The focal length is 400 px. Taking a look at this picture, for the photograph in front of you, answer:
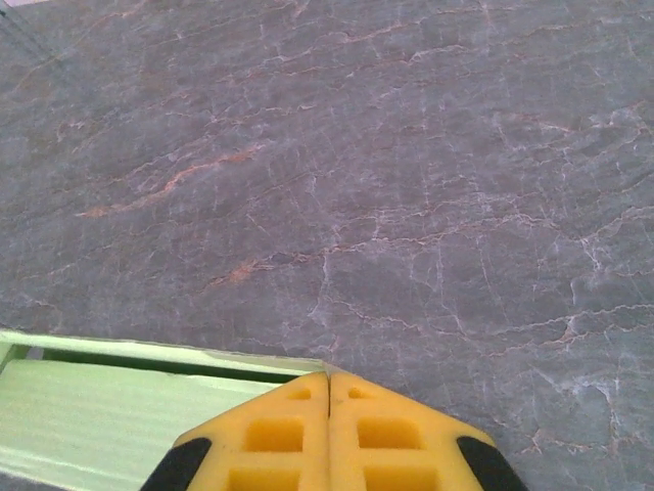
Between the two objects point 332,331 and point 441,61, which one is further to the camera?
point 441,61

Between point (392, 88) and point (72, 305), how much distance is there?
29.6 cm

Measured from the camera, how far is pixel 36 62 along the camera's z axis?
49.1 centimetres

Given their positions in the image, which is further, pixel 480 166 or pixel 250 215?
pixel 250 215

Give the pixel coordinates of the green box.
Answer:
(112,410)

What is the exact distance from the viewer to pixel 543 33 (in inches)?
10.82

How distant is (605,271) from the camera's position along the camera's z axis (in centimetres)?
20.2

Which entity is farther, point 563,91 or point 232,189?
point 232,189

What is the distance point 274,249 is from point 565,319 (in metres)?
0.175

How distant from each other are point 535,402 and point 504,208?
0.347ft

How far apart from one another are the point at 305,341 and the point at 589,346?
0.484 ft

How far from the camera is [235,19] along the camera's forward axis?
15.58 inches

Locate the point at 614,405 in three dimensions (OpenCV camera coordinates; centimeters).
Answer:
(12.8, 7.4, 17.9)

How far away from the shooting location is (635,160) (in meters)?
0.221

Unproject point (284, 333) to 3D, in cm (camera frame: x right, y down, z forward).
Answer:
(-2.8, 5.6, 24.3)

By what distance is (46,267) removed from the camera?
333 mm

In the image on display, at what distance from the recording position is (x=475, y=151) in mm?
253

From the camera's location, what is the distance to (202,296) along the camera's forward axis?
0.893 feet
